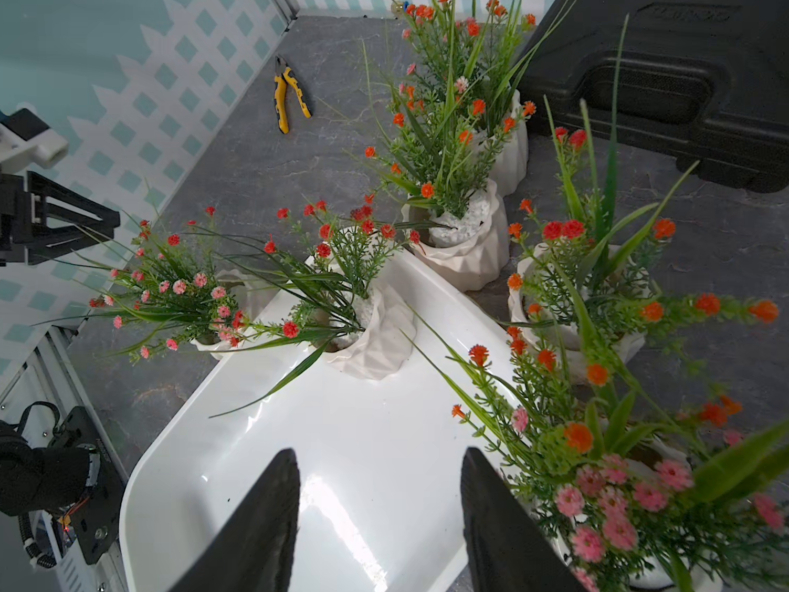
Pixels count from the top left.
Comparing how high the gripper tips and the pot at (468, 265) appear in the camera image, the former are lower.
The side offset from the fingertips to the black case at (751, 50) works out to 268 mm right.
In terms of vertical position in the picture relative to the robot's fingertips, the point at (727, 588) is further down.
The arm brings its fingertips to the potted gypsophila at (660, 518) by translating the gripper 103 mm right, 46 mm down and 19 mm forward.
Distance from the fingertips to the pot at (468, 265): 225 mm.
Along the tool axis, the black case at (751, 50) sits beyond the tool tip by 239 mm.
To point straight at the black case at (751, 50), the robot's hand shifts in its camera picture up.
